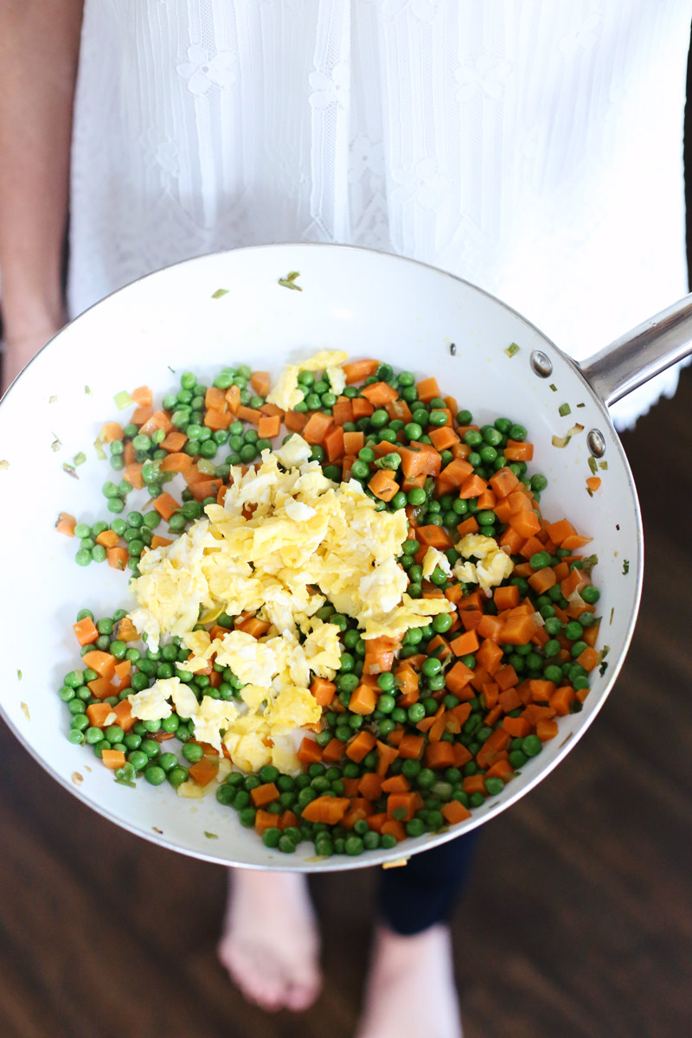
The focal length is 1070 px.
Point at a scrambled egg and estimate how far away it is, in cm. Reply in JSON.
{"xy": [278, 585], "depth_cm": 48.3}
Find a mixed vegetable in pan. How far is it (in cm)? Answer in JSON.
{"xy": [327, 604], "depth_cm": 49.6}
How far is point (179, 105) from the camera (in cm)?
47.4
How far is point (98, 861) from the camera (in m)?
0.53
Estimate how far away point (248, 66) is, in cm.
45.9
